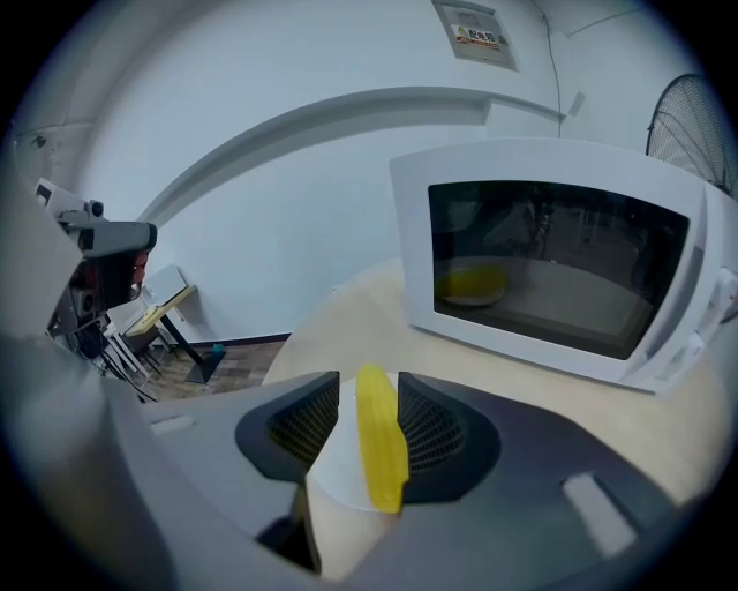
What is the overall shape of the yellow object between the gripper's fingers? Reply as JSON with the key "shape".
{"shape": "elongated"}
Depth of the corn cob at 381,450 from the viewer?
It's 120 mm away.
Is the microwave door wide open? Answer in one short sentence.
No, the microwave door is not wide open.
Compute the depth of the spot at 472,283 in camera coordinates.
188 mm or so.
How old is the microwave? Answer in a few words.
Can't tell from the photo.
